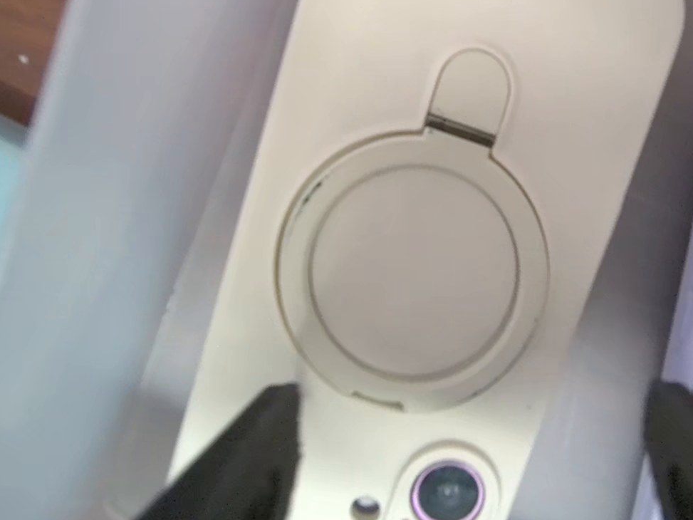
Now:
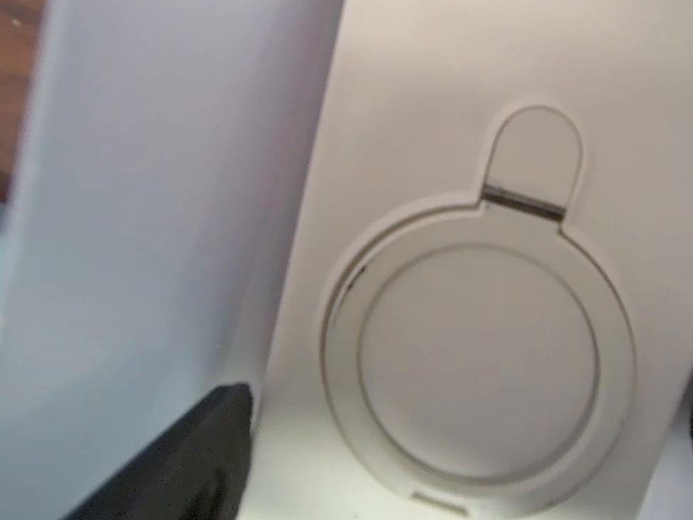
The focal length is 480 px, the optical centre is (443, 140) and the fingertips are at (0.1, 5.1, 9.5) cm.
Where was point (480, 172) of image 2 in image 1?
[425, 102]
